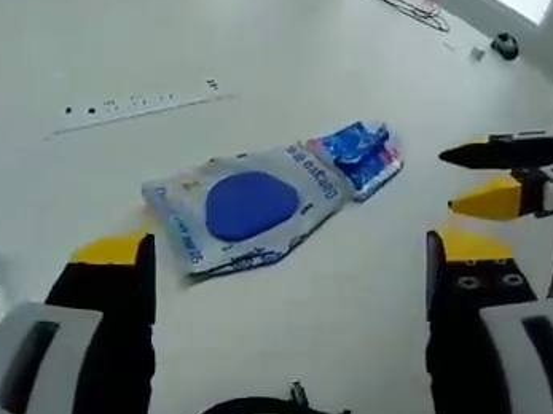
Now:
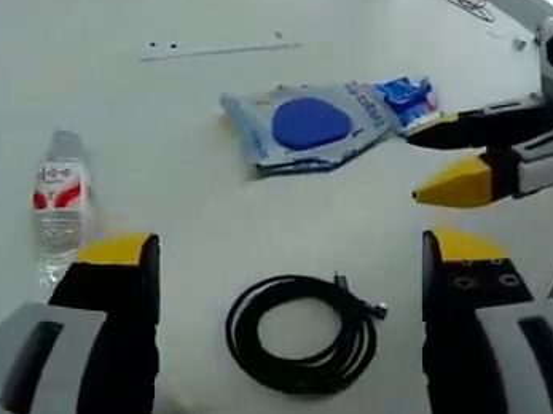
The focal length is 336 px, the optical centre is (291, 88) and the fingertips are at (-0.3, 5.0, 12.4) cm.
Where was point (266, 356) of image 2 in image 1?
out of view
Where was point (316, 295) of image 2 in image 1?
[274, 411]
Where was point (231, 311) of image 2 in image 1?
out of view
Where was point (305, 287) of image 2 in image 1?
[261, 405]
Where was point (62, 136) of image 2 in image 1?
out of view
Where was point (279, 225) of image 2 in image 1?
[223, 338]
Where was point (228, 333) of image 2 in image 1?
out of view
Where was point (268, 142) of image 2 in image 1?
[201, 237]
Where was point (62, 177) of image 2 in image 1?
out of view
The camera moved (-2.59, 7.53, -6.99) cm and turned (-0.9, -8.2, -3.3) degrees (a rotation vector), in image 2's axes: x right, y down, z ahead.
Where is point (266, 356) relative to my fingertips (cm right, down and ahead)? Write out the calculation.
Same point in image 1: out of view, so can't triangulate
Depth by eye ≈ 19.2 cm
Right of the camera ≈ -1.8 cm
Down from the camera ≈ 20.1 cm
Offset = (right, down, depth) - fingertips = (-1.8, 20.1, 19.2) - (-0.3, 5.0, 12.4) = (-1.5, 15.1, 6.8) cm
Between the fingers? no
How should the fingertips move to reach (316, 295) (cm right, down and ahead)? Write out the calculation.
Same point in image 1: (274, 411)
Lens distortion: too large to triangulate
Depth by eye ≈ 24.5 cm
Right of the camera ≈ 2.1 cm
Down from the camera ≈ 17.5 cm
Offset = (right, down, depth) - fingertips = (2.1, 17.5, 24.5) - (-0.3, 5.0, 12.4) = (2.4, 12.5, 12.1) cm
Between the fingers? no
